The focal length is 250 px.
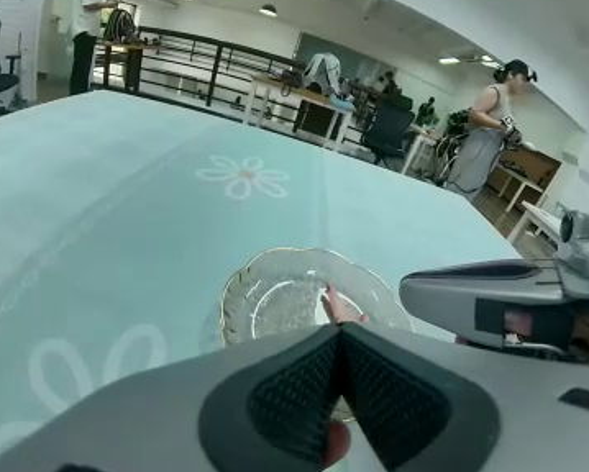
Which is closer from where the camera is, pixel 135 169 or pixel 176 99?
pixel 135 169

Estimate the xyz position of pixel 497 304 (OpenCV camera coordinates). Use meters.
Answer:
(0.100, 0.037, 0.098)

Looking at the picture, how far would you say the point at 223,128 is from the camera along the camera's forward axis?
1.814ft

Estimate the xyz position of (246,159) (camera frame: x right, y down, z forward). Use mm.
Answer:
(-91, -141, 450)

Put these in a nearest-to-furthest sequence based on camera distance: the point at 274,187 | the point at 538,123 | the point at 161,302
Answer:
the point at 161,302, the point at 274,187, the point at 538,123

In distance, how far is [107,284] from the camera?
18.8 cm

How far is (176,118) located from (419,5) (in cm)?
311.4

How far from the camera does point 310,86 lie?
203.3 cm

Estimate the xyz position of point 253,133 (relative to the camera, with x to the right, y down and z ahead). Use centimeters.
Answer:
(-10.6, -25.0, 57.8)

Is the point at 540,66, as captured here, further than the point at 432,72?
No

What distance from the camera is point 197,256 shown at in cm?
24.4

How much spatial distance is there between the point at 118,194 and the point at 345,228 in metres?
0.302

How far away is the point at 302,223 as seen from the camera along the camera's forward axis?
0.336 metres

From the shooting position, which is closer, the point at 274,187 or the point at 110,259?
the point at 110,259

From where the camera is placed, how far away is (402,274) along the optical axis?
0.983ft

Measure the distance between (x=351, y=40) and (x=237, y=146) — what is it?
16.446 feet

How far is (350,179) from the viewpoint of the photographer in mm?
518

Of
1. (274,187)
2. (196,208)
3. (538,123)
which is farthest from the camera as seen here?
(538,123)

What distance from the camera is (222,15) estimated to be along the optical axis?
12.526 ft

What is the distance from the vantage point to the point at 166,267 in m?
0.222

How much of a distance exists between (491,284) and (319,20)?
5480 millimetres

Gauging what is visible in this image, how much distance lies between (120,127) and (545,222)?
5.772 feet

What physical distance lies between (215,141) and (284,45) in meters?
5.091
